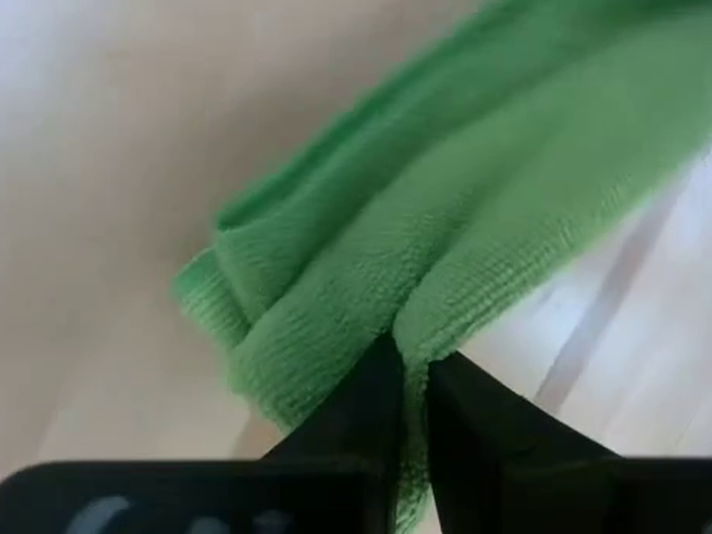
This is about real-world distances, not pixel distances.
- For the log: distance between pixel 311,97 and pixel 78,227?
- 5.8 centimeters
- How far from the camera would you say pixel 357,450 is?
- 6.0 centimeters
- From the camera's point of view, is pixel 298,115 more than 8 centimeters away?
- yes
